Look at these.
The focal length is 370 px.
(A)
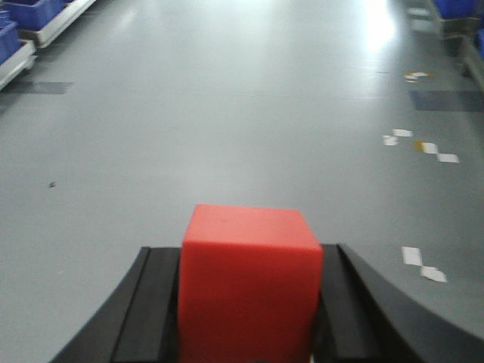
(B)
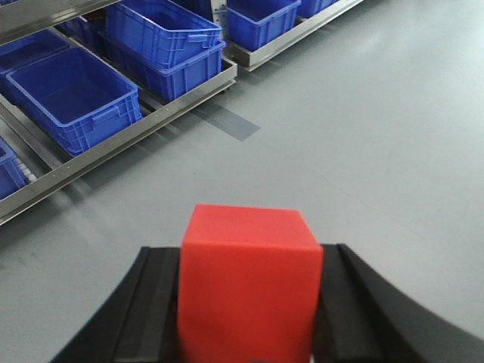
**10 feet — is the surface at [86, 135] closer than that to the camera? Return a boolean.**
true

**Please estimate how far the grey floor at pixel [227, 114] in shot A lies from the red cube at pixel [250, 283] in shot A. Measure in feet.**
Roughly 5.9 feet in a straight line.

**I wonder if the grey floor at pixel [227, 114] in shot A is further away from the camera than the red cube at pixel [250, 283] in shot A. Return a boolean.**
true

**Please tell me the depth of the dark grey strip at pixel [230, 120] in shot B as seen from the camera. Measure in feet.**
That's 6.0 feet.

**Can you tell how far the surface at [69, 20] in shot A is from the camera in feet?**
Around 8.3 feet.

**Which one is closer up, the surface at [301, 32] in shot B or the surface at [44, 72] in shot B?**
Looks like the surface at [44, 72] in shot B.

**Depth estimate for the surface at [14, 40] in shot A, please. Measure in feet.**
Estimated at 6.6 feet.

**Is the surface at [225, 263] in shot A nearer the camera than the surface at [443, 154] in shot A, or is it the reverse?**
Should be the surface at [225, 263] in shot A.

